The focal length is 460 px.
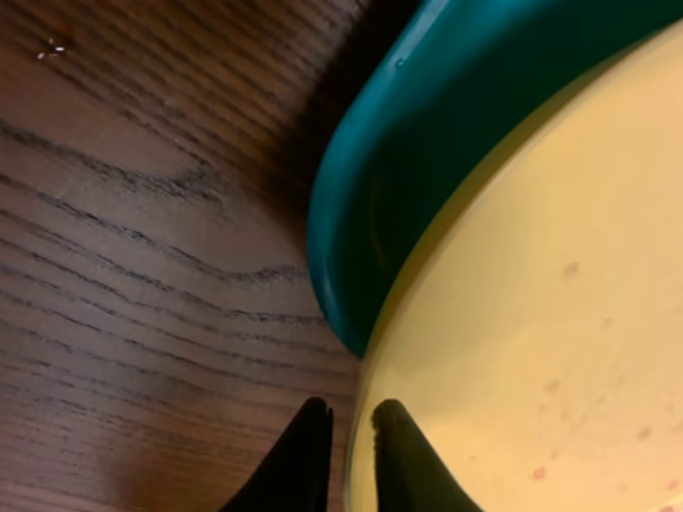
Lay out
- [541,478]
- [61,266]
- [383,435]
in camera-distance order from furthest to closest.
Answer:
[541,478] → [61,266] → [383,435]

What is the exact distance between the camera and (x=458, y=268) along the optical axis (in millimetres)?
99

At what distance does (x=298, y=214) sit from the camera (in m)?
0.10

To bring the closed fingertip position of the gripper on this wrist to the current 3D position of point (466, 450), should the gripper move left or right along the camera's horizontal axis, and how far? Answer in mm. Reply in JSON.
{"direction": "right", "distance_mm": 32}

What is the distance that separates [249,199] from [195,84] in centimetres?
2.5

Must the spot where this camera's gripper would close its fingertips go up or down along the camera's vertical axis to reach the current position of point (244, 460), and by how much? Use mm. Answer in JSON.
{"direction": "down", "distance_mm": 31}

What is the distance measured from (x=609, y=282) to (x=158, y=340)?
112 millimetres

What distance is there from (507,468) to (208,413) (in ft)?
0.29

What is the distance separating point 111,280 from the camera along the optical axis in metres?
0.11

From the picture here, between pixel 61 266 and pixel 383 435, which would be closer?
pixel 383 435

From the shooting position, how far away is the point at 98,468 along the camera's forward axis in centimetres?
14.0

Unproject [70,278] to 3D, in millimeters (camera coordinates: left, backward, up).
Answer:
(61, -106, -5)

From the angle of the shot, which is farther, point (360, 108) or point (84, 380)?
point (84, 380)

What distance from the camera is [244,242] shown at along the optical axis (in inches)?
4.17

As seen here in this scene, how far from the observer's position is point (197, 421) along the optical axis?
0.14m

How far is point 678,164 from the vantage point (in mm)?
99

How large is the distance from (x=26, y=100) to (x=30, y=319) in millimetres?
52

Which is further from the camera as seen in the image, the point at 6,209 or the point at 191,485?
the point at 191,485

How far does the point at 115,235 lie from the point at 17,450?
80 mm

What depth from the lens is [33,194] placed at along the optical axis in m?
0.10

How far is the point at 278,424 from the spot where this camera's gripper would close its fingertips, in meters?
0.05

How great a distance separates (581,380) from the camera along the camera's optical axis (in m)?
0.12

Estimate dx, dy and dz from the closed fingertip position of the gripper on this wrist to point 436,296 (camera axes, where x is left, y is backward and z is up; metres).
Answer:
(-0.019, -0.005, 0.025)

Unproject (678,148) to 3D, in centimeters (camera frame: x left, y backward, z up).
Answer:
(-7.3, -9.7, 2.3)

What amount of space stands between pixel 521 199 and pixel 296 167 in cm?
4.8

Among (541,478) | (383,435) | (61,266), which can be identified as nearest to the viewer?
(383,435)

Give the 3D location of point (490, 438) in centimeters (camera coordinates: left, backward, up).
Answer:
(-4.0, -12.3, -4.9)
